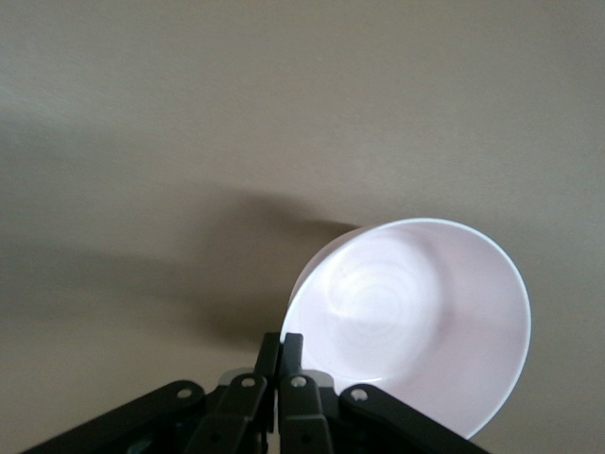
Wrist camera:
Prompt: Say the depth of pixel (222, 141).
Options: 0.239m | 0.142m
Response: 0.239m

Prompt: Camera-wise, pixel (571, 213) or pixel (148, 184), which is closer?
Options: pixel (148, 184) | pixel (571, 213)
Response: pixel (148, 184)

Prompt: How far is pixel (95, 288) from me, looking through this camera?
Options: 0.482m | 0.238m | 1.974m | 0.976m
Response: 0.238m

Prompt: Need to know if pixel (267, 398) is further from the camera than pixel (42, 26).
Options: Yes | No
Response: No

